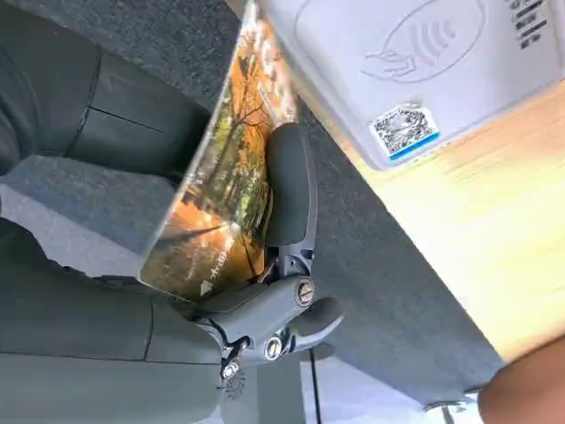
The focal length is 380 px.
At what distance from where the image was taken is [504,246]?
28.0cm

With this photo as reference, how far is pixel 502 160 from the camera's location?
0.710 feet

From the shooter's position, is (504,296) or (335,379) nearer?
(504,296)

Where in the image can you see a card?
(221, 195)

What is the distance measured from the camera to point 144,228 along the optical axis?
140.8 cm

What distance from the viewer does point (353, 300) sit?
1.908 meters

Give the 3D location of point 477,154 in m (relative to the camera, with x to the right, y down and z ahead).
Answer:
(0.105, -0.031, 0.210)

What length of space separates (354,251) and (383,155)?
1.464 m

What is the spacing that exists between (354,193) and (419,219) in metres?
1.098

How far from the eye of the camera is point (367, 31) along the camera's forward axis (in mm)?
127

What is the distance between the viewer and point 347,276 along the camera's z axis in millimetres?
1743

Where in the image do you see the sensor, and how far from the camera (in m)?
(419, 62), 0.137 m

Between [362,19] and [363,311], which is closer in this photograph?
[362,19]

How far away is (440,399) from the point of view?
339.9cm

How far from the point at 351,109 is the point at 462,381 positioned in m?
3.485

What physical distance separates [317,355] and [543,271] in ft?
7.318

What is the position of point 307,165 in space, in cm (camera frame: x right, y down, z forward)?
(0.9, -1.6, 13.3)

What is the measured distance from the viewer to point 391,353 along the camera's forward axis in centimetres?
248.6

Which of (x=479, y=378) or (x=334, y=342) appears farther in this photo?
(x=479, y=378)
